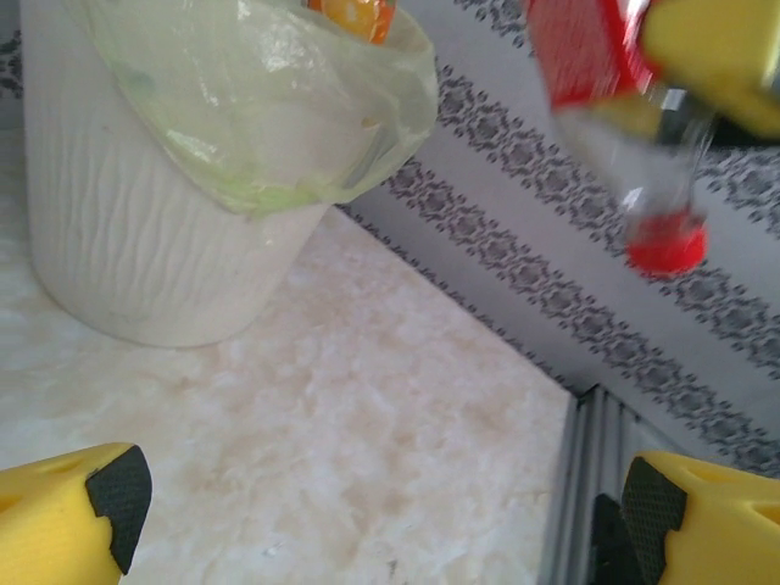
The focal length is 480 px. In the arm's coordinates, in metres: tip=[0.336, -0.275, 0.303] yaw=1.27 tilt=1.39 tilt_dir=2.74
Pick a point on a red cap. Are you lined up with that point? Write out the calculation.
Red cap: at (667, 244)
Spot straight below the gripper: below the picture
Offset right in the picture ≈ 0.114 m
Offset up in the picture ≈ 0.118 m
Picture right, in the arm's axes = (cos(yaw), sin(yaw)) = (cos(1.27), sin(1.27)) = (0.296, 0.955)
Picture up, in the arm's axes = (-sin(yaw), cos(yaw)) = (-0.955, 0.296)
Move = offset right · picture right + offset up · picture up = 0.114 · (0.296, 0.955) + 0.118 · (-0.955, 0.296) = (-0.079, 0.144) m
New position = tip + move = (0.336, -0.275) + (-0.079, 0.144) = (0.257, -0.131) m
Distance to move = √((-0.079)² + 0.144²) = 0.164 m
Lined up (within 0.02 m)? 0.164 ≥ 0.02, so no
